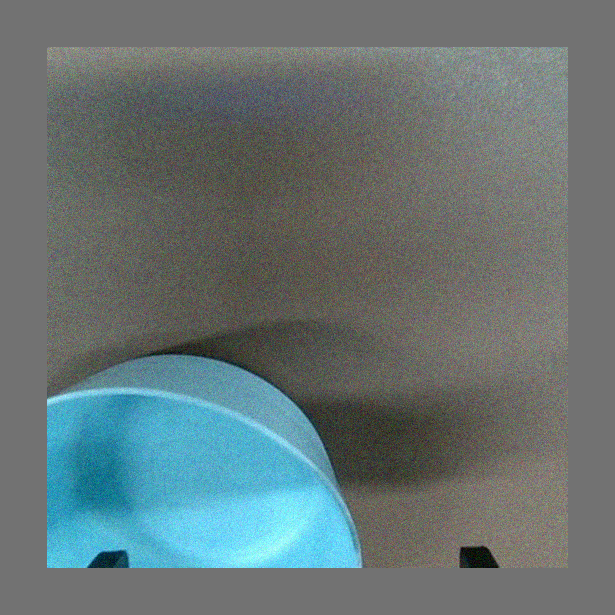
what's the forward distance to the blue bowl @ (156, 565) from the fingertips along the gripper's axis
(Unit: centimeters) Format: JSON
{"answer_cm": 4.8}
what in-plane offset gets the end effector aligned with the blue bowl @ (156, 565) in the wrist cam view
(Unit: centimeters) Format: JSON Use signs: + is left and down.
{"left_cm": 5.7, "down_cm": 2.7}
